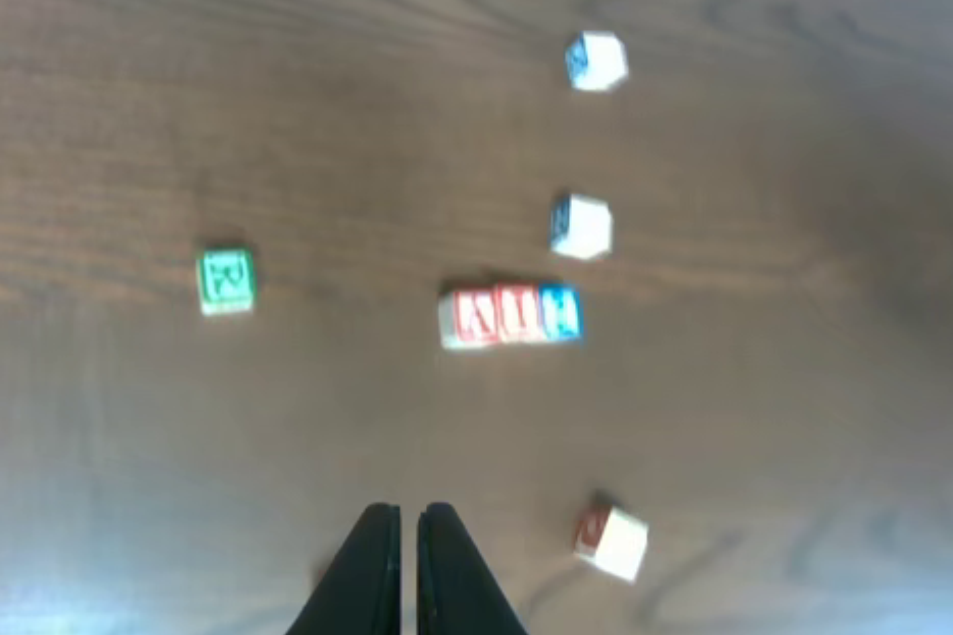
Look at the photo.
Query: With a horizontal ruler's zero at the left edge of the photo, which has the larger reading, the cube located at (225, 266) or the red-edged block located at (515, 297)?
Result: the red-edged block
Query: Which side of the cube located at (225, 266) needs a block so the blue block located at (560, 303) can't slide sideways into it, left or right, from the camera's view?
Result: right
